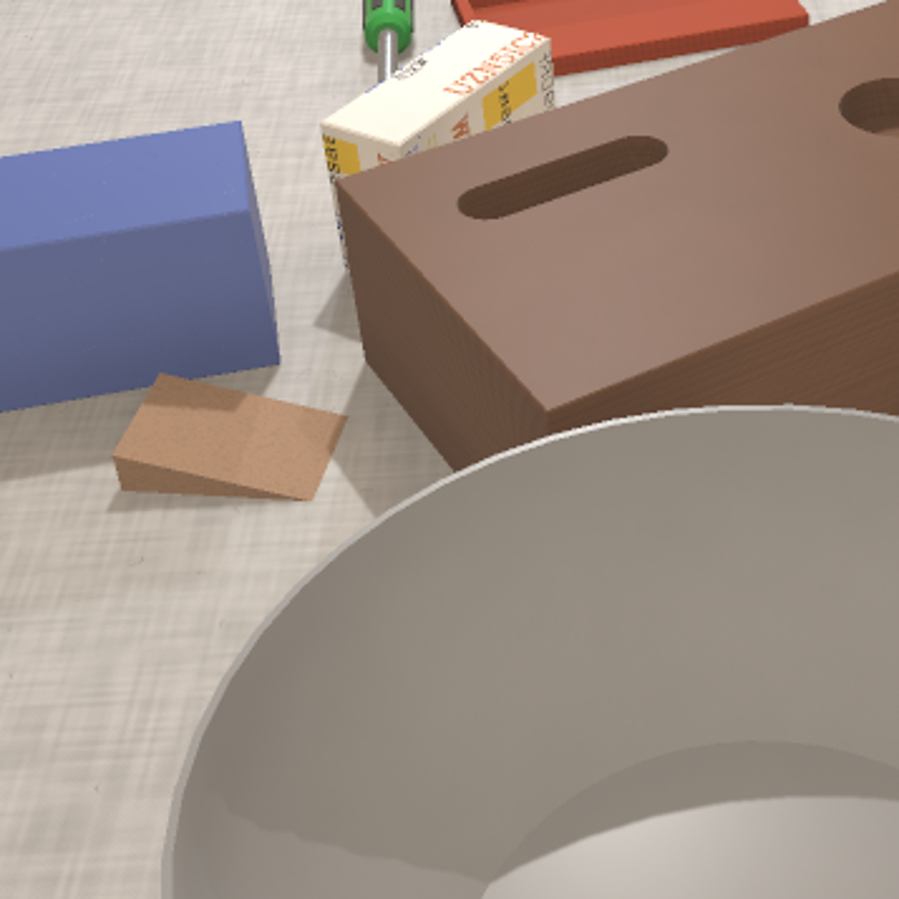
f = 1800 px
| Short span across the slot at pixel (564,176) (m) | 0.021 |
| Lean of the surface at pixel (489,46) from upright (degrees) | 90 |
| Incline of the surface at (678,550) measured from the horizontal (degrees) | 57 |
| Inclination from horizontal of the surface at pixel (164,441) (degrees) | 13 |
